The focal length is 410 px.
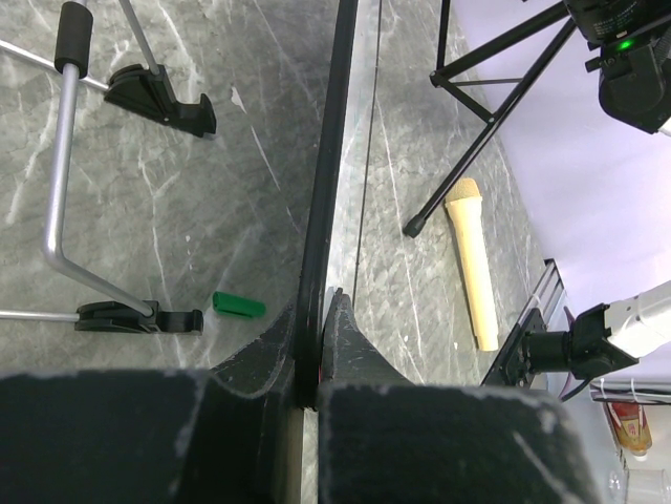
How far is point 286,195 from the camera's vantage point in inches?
14.56

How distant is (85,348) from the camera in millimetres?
235

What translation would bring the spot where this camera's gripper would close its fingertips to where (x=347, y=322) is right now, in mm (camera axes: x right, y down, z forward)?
(10, 1, -38)

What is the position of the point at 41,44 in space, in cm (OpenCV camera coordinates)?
(-18.0, -12.9, 25.0)

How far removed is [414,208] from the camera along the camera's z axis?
51.9 centimetres

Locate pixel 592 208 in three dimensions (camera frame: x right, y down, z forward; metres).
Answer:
(0.505, -0.090, 0.793)

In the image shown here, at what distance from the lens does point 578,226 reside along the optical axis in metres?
0.820

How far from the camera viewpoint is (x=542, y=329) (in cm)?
72.8

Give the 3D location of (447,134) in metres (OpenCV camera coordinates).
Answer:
(0.174, -0.184, 0.629)

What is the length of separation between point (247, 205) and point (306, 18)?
24.2 centimetres

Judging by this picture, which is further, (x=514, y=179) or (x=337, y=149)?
(x=514, y=179)

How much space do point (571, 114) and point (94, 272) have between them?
0.821 metres

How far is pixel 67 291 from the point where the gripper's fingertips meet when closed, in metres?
0.170

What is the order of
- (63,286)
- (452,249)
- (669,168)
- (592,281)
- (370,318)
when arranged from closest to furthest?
1. (63,286)
2. (370,318)
3. (452,249)
4. (669,168)
5. (592,281)

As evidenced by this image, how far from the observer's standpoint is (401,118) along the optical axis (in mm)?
541

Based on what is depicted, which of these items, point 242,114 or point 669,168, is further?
point 669,168

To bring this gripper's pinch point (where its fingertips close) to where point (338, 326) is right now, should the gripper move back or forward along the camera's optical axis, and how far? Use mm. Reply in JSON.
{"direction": "back", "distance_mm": 43}

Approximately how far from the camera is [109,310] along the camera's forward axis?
0.733 feet

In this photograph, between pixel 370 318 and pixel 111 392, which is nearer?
pixel 111 392

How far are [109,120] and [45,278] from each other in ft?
0.367

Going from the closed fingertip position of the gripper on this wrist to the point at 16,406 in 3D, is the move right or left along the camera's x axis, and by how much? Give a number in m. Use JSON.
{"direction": "left", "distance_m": 0.019}

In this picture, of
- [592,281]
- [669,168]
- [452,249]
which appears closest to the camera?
[452,249]

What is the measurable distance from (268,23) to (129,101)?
0.192 m

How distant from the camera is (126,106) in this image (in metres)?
0.275

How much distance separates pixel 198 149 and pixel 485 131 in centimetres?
32.2

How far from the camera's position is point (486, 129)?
46.6 cm

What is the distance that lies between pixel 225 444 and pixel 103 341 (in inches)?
9.38
